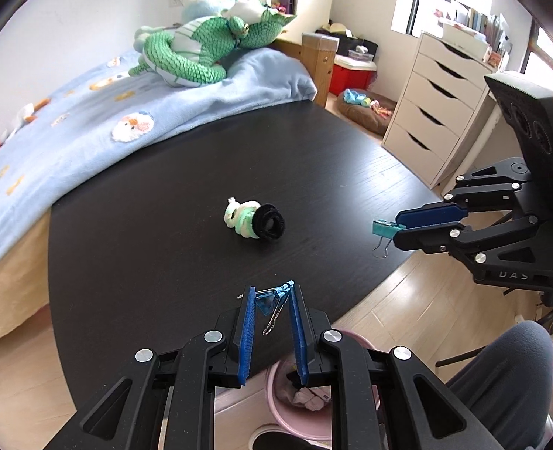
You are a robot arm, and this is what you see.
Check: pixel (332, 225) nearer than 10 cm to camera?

No

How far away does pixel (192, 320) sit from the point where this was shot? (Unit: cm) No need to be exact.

~19 cm

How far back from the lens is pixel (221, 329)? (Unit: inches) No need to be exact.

~3 in

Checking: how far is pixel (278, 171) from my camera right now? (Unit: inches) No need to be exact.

~12 in

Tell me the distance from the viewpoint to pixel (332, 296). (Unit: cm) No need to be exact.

~21 cm

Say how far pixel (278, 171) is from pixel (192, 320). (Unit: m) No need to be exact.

~0.22 m

